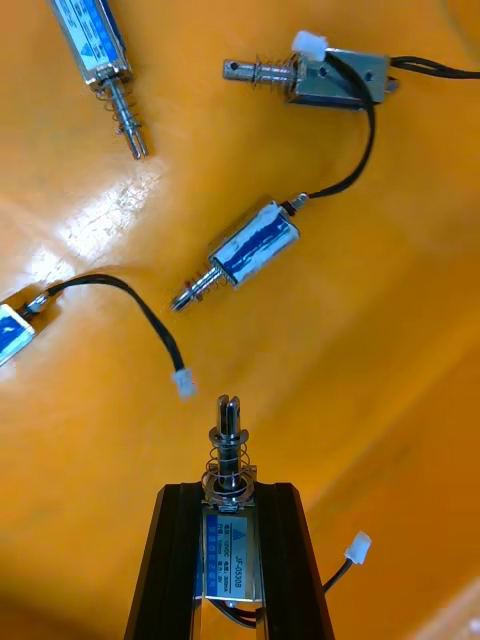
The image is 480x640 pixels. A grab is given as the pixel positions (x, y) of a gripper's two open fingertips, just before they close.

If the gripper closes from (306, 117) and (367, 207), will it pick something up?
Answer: No

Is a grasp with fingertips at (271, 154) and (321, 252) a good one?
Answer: Yes

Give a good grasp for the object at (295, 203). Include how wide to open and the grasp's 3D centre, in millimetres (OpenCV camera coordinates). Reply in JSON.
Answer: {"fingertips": [[199, 210], [268, 291]], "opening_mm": 39, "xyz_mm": [2, -21, 144]}

